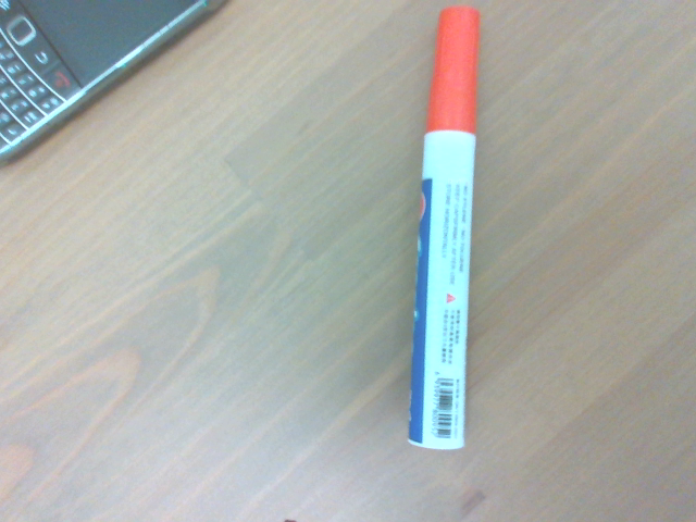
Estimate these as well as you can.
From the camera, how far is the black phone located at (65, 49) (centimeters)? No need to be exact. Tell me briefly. 21 cm or so.
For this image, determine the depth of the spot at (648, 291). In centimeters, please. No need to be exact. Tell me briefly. I'd estimate 20 cm.
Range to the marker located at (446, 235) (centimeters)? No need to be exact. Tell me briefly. Somewhere near 19 cm.
